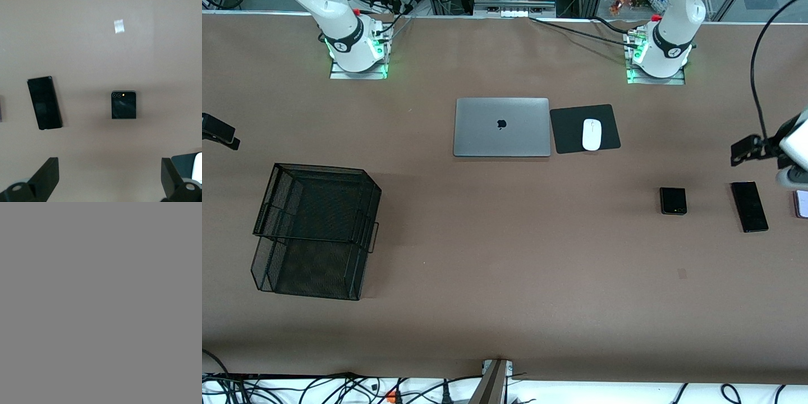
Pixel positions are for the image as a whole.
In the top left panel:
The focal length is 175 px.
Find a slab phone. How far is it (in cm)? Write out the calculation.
Position in the image: (44, 103)
Opposite edges: (38, 77), (51, 128)
Size in the image = √((51 − 38)² + (128 − 77)²) = 53 px
Actual size ≈ 15.6 cm
Distance = focal length × actual size ÷ size in the image = 175 × 15.6 ÷ 53 = 51.5 cm
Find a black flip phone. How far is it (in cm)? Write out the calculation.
Position in the image: (123, 105)
Opposite edges: (124, 91), (124, 118)
Size in the image = 118 − 91 = 27 px
Actual size ≈ 8.0 cm
Distance = focal length × actual size ÷ size in the image = 175 × 8.0 ÷ 27 = 51.9 cm
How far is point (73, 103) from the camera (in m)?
0.513
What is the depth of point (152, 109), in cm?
51.3
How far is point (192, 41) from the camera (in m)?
0.466
